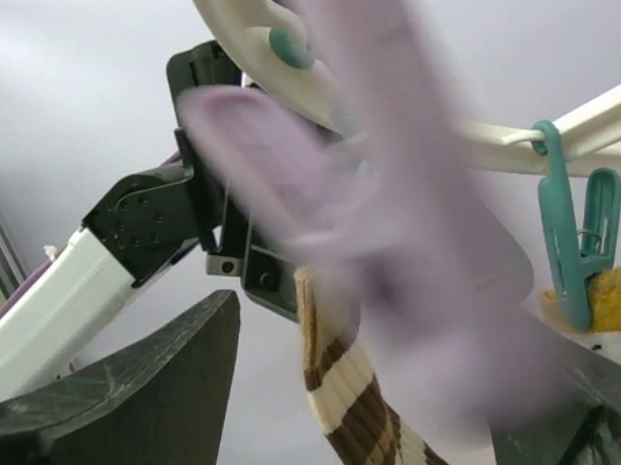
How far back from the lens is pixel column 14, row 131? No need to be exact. 0.78 m.
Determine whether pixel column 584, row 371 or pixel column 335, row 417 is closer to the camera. Pixel column 584, row 371.
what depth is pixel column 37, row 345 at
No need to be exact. 0.44 m.
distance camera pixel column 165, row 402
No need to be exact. 0.10 m.
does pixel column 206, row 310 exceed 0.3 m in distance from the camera No.
